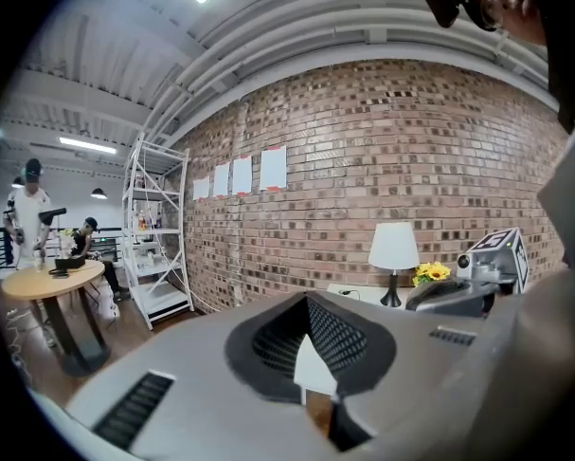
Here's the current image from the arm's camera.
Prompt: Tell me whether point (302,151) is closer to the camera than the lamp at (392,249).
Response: no

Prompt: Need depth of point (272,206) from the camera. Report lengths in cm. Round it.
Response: Its depth is about 94cm.

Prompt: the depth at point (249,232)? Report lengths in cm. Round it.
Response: That's 104cm.

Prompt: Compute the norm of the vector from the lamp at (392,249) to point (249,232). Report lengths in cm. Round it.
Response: I get 89cm.

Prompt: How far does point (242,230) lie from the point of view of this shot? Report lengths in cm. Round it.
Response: Its depth is about 108cm.

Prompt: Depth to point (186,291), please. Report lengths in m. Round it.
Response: The camera is 1.51m from point (186,291).

